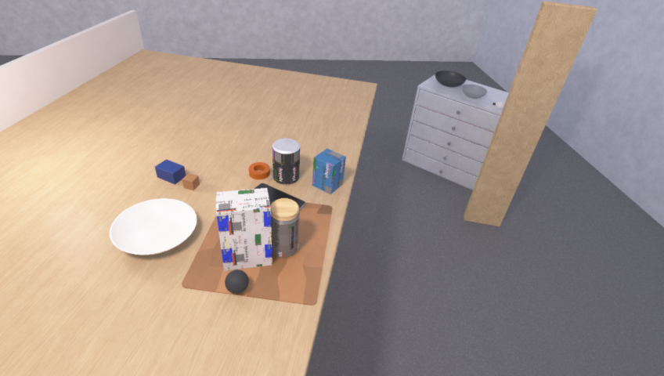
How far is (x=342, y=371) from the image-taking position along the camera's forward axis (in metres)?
1.538

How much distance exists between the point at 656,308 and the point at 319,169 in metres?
1.873

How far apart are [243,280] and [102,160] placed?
643 mm

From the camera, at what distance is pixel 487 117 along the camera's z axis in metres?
2.243

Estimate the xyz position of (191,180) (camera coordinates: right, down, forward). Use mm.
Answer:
(-366, -19, 1046)

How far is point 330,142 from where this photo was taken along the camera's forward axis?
1.301 m

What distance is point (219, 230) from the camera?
78.2cm

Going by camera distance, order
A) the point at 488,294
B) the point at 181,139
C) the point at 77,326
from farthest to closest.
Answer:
the point at 488,294
the point at 181,139
the point at 77,326

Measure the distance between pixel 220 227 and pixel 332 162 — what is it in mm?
372

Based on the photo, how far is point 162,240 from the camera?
2.978 ft

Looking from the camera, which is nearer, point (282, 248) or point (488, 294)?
point (282, 248)

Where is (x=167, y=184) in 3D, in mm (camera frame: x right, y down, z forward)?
(-440, -9, 1073)

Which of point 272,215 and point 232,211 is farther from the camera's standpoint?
point 272,215

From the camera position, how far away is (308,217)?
39.69 inches

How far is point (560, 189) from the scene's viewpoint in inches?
102.43

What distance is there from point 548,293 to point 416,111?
4.075ft

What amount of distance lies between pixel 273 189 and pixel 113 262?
40.7cm

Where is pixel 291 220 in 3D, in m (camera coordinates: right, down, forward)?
(-0.084, 0.068, 0.835)

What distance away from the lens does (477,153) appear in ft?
7.817

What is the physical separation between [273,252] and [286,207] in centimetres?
12.0

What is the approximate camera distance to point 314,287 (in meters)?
0.839

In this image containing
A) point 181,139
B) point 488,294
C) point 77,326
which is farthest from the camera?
point 488,294
